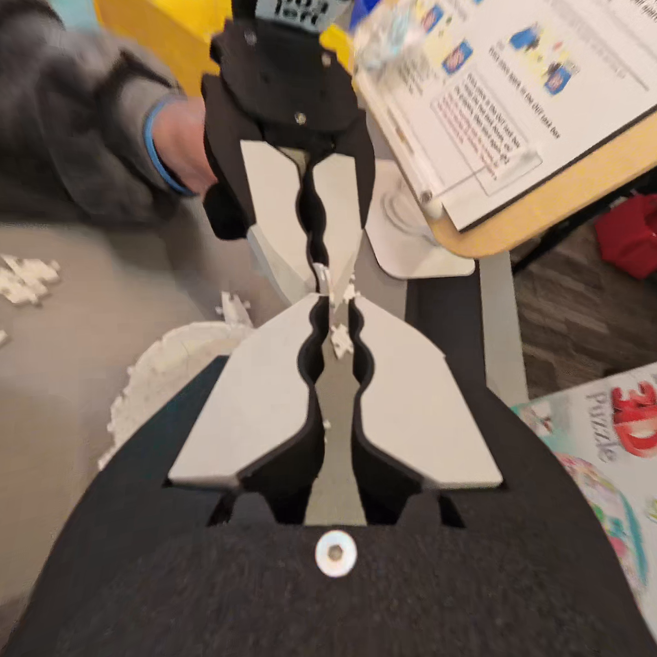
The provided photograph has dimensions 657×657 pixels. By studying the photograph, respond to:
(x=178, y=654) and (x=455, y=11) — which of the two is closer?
(x=178, y=654)

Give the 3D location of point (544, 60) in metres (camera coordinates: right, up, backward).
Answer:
(0.182, 0.225, -0.267)

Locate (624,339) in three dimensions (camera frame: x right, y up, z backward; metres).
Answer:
(1.562, -0.056, -1.665)

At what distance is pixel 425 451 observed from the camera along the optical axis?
0.223 feet

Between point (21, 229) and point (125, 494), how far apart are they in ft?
1.218

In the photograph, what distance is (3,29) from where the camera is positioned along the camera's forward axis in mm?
245

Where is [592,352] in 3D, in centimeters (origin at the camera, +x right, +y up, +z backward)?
(128.7, -11.2, -154.0)

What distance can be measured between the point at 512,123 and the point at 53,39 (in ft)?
1.186

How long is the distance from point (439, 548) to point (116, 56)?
34.5 cm

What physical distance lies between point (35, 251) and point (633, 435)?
0.510m

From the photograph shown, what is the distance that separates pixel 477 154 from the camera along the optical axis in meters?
0.295

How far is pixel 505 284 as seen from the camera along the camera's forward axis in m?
0.494

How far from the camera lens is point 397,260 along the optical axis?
0.441 metres

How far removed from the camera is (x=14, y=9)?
24.8 cm

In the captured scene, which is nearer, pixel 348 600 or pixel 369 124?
pixel 348 600

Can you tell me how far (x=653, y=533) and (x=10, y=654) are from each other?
0.992ft

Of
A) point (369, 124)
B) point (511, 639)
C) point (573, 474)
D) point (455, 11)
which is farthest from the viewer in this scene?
point (369, 124)

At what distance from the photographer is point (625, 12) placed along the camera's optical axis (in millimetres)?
235

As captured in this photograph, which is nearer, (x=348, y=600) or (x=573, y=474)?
(x=348, y=600)

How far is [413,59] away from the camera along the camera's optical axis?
13.53 inches

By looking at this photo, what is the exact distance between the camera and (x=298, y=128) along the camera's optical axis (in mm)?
167

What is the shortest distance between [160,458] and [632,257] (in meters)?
2.625

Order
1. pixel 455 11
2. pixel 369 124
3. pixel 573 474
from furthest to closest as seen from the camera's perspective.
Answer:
pixel 369 124 → pixel 455 11 → pixel 573 474
